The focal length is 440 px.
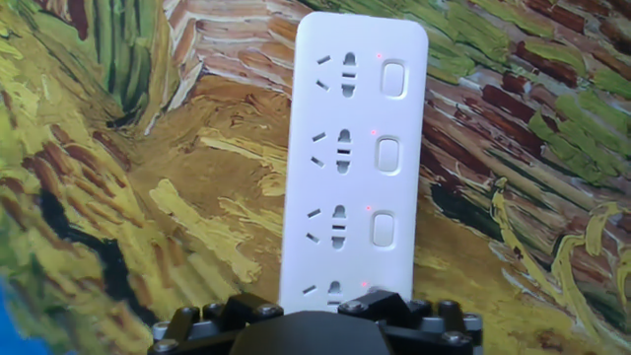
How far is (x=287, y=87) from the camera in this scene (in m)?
0.30

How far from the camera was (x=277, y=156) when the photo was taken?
0.973 feet

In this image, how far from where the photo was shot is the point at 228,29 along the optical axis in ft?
0.97

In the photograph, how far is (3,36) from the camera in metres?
0.28

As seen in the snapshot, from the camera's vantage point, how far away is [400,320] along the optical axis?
14.8 centimetres
